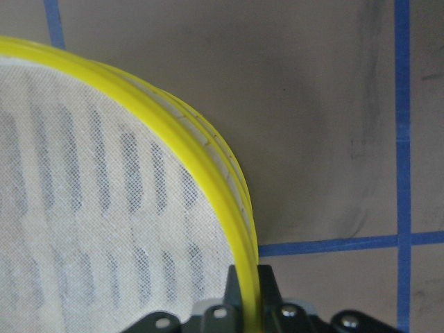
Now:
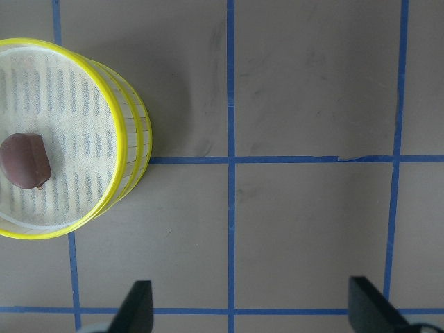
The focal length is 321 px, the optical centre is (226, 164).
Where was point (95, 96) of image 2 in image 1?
[156, 169]
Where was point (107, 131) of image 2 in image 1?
[193, 248]
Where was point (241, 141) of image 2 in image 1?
[424, 204]
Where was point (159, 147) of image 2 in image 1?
[265, 226]
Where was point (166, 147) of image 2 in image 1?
[277, 225]
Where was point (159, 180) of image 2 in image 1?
hidden
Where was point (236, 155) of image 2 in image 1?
[413, 230]
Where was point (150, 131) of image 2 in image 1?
[250, 203]
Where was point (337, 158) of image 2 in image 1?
out of view
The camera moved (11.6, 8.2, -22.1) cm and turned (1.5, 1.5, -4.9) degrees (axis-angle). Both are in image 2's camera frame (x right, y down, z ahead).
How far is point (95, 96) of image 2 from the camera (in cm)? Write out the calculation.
Match in image 1: (156, 169)
Lens distortion: small
Without the rotation = (156, 169) rotated by (-1.5, -1.5, 4.9) degrees = (147, 171)
Parallax in y = 171 - 96 = 75 px
Pixels from centre = 171 - 164 = 7 px
Depth = (focal length * move down - pixels from centre * move ahead) / parallax = (321 * 8.2 - 7 * (-22.1)) / 75 = (2632.2 - (-154.7)) / 75 = 2786.9 / 75 = 37.2 cm
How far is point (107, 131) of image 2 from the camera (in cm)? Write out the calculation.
Match in image 1: (193, 248)
Lens distortion: small
Without the rotation = (193, 248) rotated by (-1.5, -1.5, 4.9) degrees = (177, 254)
Parallax in y = 254 - 131 = 123 px
Pixels from centre = 254 - 164 = 90 px
Depth = (focal length * move down - pixels from centre * move ahead) / parallax = (321 * 8.2 - 90 * (-22.1)) / 123 = (2632.2 - (-1989)) / 123 = 4621.2 / 123 = 37.6 cm
